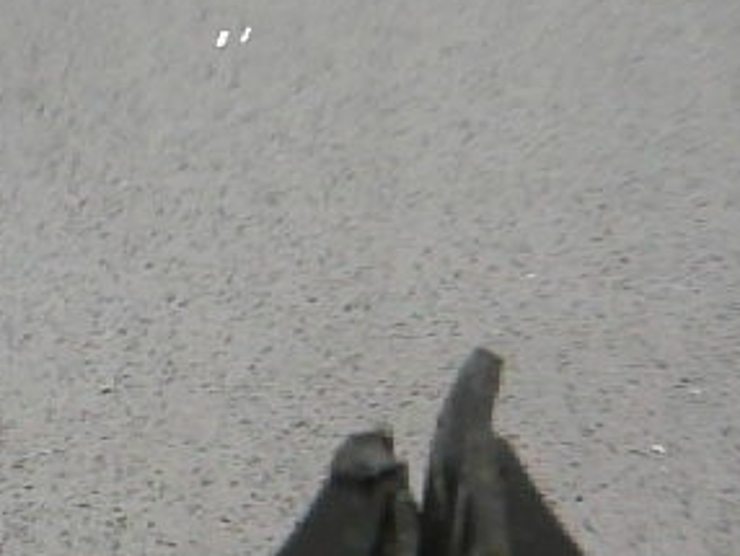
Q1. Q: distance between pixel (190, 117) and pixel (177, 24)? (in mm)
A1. 85 mm

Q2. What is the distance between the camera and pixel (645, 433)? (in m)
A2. 0.413 m

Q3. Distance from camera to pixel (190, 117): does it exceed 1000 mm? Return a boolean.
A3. False

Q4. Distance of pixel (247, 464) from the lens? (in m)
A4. 0.407 m

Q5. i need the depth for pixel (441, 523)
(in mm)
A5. 114 mm

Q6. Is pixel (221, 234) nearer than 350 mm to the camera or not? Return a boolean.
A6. False

